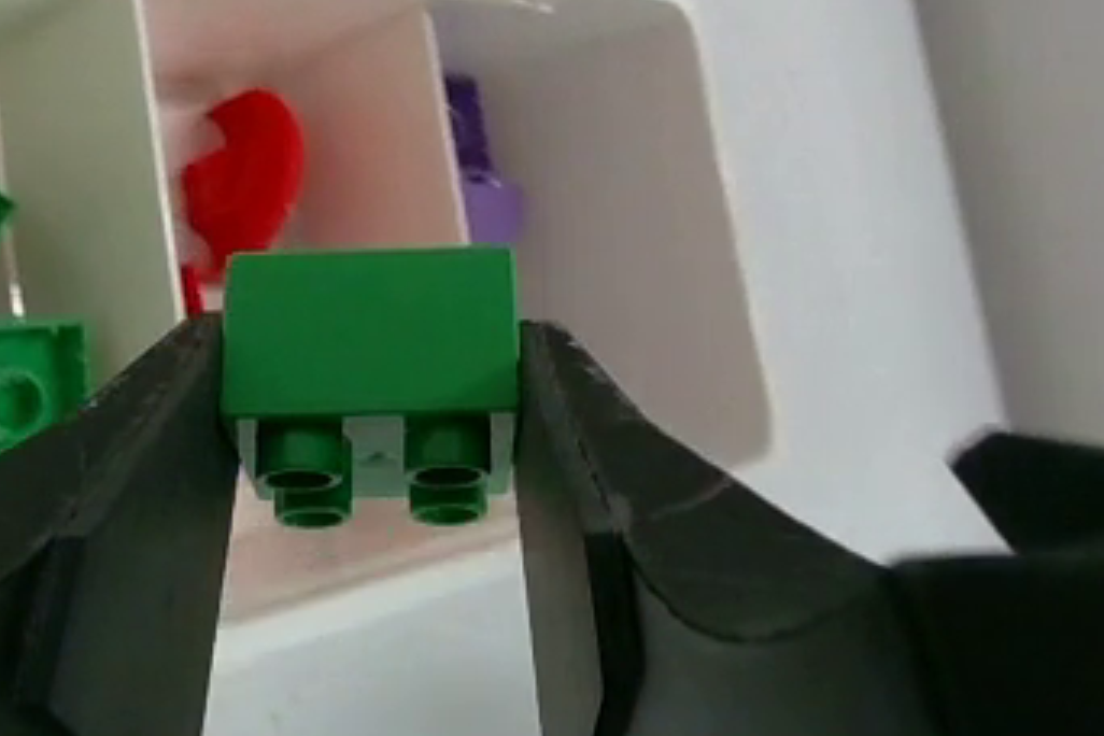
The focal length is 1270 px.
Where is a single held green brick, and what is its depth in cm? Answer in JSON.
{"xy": [363, 334], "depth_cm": 13.5}
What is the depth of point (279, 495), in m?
0.14
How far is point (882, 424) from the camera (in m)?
0.61
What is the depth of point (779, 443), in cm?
34.6
